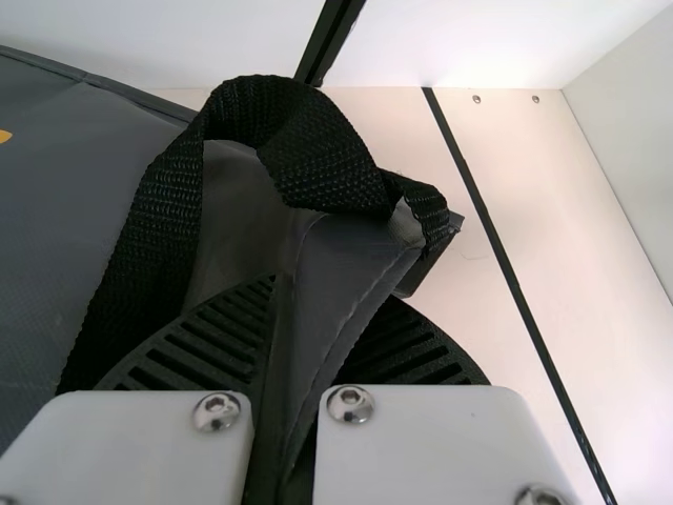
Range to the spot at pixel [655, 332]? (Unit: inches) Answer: 22.6
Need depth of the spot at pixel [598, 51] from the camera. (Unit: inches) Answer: 24.2
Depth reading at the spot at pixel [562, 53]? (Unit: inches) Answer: 23.1
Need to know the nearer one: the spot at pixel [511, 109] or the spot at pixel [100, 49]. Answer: spot at pixel [100, 49]
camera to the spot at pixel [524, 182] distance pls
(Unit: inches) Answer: 22.5
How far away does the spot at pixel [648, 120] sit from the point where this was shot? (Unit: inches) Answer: 23.5
